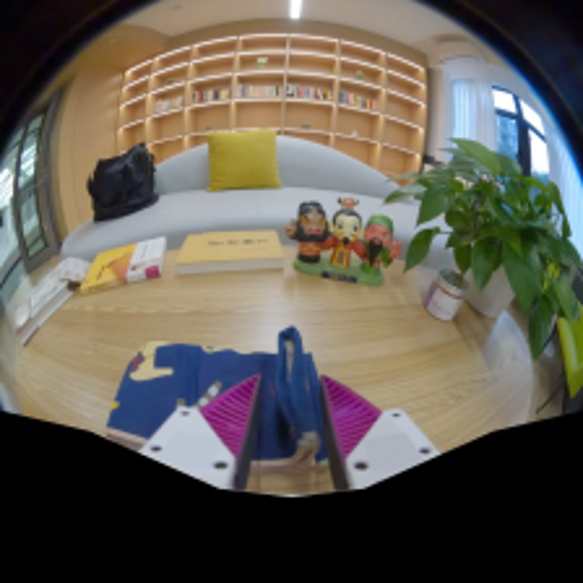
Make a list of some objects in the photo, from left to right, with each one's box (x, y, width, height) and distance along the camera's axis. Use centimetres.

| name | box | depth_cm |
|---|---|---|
| grey sofa | [62, 135, 391, 133] | 122.4 |
| yellow and white book | [81, 237, 86, 57] | 38.5 |
| black leather bag | [86, 143, 73, 78] | 71.8 |
| yellow and white book | [177, 232, 107, 41] | 41.6 |
| yellow pillow | [208, 130, 73, 60] | 106.6 |
| colorful figurine | [284, 200, 47, 63] | 38.4 |
| colorful figurine | [323, 198, 44, 70] | 39.3 |
| colorful figurine | [362, 213, 39, 60] | 37.2 |
| white jar | [424, 268, 44, 52] | 31.5 |

